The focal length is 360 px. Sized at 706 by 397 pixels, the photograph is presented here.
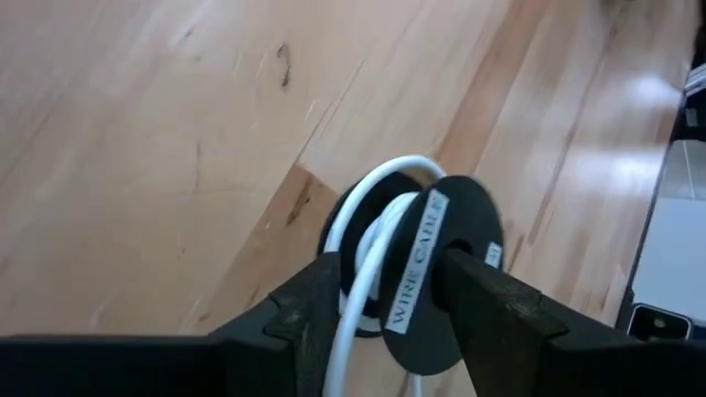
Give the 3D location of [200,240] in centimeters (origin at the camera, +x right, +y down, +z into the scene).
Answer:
(-4.4, 1.1, 10.1)

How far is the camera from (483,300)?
77 mm

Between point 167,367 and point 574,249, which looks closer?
point 167,367

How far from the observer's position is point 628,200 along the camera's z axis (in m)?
0.378

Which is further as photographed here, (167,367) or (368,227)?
(368,227)

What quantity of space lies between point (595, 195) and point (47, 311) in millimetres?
363

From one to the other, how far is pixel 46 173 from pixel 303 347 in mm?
70

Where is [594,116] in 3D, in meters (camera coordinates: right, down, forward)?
(0.194, -0.069, 0.287)

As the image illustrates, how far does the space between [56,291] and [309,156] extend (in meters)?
0.076

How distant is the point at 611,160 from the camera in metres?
0.328

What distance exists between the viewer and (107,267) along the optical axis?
0.088 meters

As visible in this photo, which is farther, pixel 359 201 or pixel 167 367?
pixel 359 201

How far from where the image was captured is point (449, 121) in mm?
167

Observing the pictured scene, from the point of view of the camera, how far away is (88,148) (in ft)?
0.272

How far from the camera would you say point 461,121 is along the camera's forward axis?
173 mm

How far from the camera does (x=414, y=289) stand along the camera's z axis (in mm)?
108

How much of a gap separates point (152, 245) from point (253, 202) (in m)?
0.030
